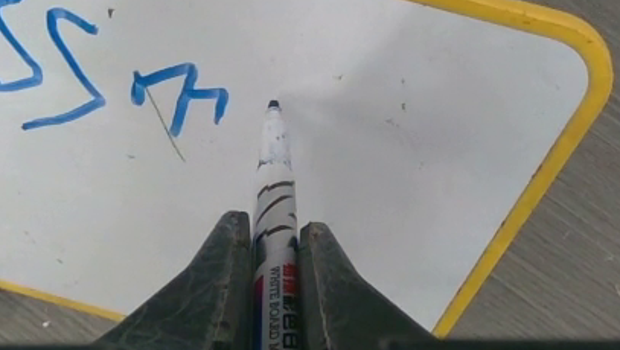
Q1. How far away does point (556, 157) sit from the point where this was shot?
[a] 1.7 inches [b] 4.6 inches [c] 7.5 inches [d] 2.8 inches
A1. c

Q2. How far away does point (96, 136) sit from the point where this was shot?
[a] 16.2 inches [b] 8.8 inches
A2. b

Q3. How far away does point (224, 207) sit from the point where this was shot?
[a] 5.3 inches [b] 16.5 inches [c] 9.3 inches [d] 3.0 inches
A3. c

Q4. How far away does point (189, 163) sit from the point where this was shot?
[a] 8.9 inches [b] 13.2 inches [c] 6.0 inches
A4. a

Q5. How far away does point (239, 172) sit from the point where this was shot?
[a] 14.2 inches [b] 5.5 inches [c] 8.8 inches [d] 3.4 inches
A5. c

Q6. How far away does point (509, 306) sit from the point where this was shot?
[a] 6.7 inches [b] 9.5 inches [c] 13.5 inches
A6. c

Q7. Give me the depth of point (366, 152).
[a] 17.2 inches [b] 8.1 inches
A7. b

